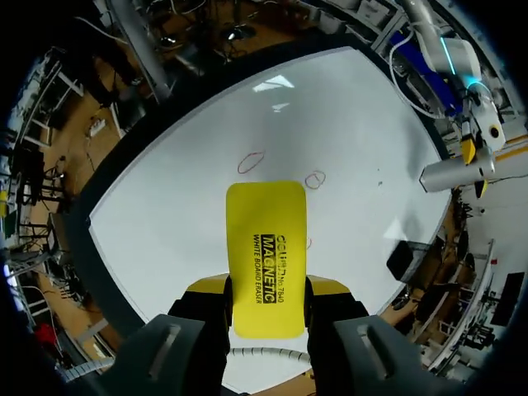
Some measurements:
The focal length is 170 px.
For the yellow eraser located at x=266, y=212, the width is 0.043 meters.
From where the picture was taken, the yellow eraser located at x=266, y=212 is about 0.094 meters away.
